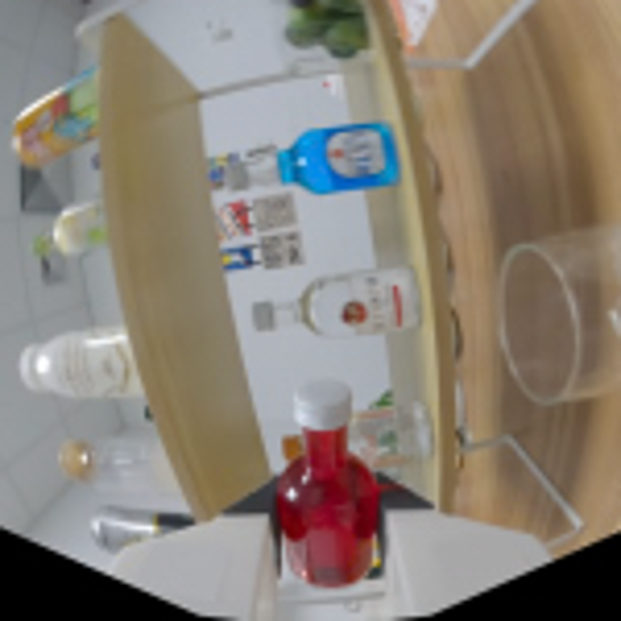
<question>Range to the surface at [287, 511]?</question>
<answer>around 10.2 centimetres</answer>
<question>distance camera the surface at [175, 569]</question>
<answer>around 6.2 centimetres</answer>
<question>Compare the depth of the surface at [403, 482] and the surface at [250, 337]; which is closer to the camera?</question>
<answer>the surface at [403, 482]</answer>
<question>Order the surface at [233, 341] and the surface at [10, 362] by distance to the camera: which is closest?</question>
<answer>the surface at [233, 341]</answer>
<question>Determine the distance from the surface at [10, 362] to the surface at [287, 511].</question>
<answer>around 197.4 centimetres</answer>
<question>Compute the depth of the surface at [221, 536] in camera coordinates.</question>
<answer>around 8.1 centimetres</answer>
<question>how far the surface at [250, 337] from the surface at [233, 341]</question>
<answer>around 177.1 centimetres</answer>
